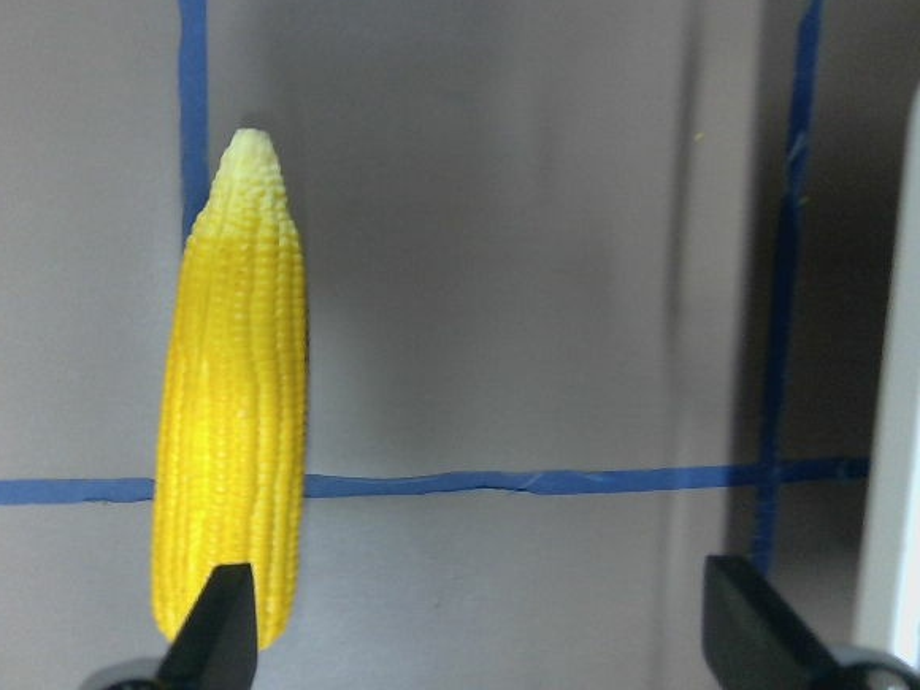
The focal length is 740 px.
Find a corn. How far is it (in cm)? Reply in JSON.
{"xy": [233, 403], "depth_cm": 25.3}
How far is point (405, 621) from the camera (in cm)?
33.1
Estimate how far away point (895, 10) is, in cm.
30.5
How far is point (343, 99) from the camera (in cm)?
28.0
